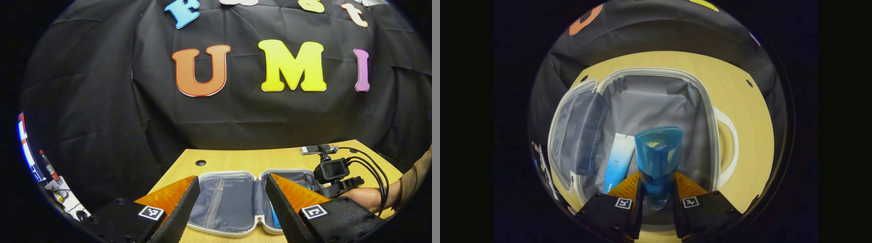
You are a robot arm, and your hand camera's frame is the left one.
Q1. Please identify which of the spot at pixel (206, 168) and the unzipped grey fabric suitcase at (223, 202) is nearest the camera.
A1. The unzipped grey fabric suitcase at (223, 202) is the nearer one.

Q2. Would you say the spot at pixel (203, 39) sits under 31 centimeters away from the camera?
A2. No.

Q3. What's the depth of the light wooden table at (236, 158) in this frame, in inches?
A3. Close to 25.3 inches.

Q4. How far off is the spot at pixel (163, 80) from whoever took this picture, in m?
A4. About 0.680 meters.

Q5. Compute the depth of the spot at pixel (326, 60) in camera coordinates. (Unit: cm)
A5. Estimated at 47.4 centimeters.

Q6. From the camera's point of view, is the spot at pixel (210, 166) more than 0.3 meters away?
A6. Yes.

